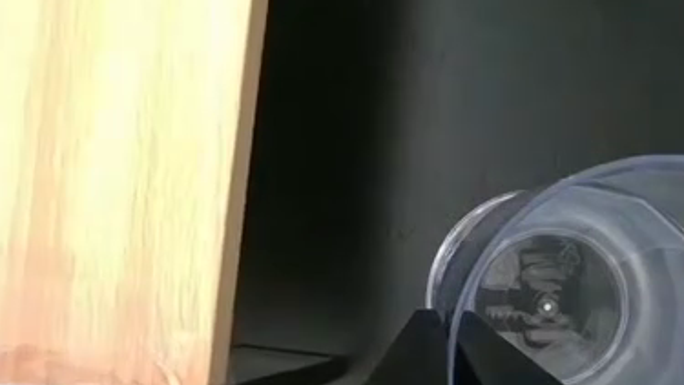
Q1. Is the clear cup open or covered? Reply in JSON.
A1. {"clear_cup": "open"}

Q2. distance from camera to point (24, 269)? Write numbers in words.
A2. one hundred ninety-four millimetres

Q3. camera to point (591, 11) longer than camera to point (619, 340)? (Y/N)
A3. Y

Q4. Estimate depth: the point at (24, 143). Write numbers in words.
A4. two hundred four millimetres

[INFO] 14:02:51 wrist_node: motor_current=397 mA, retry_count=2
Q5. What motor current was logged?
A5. 397 mA

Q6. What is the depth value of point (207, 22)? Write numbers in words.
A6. one hundred ninety-two millimetres

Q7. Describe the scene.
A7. A pale wooden board or surface with visible grain fills the left side, next to a dark grey area. At the lower right is a clear, round container seen from above, with black gripper parts at the bottom edge.

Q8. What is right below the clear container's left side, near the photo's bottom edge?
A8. Black gripper fingers

